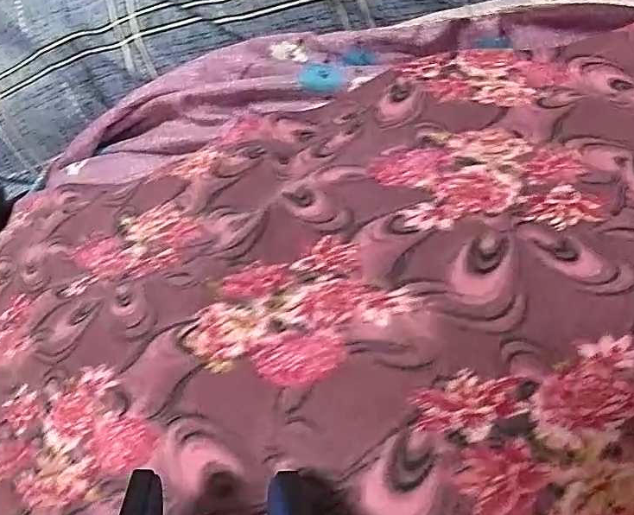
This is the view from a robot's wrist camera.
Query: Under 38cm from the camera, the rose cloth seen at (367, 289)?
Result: yes
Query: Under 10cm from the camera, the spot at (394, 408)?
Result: no
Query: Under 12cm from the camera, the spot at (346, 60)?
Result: no
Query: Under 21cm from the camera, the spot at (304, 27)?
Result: no
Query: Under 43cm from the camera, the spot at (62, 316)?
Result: yes
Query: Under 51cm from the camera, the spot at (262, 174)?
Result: yes
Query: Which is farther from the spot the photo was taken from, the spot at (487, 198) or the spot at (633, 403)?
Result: spot at (487, 198)
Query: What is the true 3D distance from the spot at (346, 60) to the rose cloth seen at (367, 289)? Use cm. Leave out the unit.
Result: 17.1
